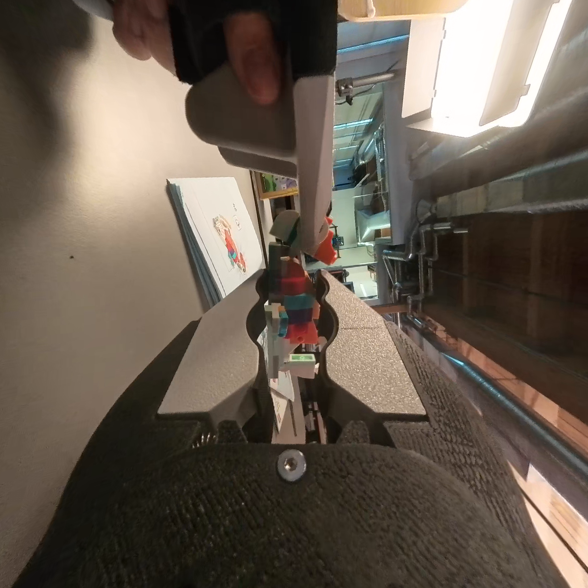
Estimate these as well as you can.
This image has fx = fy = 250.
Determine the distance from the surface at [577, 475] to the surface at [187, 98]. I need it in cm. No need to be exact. Just about 322 centimeters.
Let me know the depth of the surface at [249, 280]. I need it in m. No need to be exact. Depth: 0.12 meters.
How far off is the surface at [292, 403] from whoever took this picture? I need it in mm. Maybe 562 millimeters.
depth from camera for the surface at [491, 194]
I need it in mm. 2703 millimeters.
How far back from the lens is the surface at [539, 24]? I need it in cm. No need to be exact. Maybe 35 centimeters.
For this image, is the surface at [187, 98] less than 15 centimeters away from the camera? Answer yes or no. yes
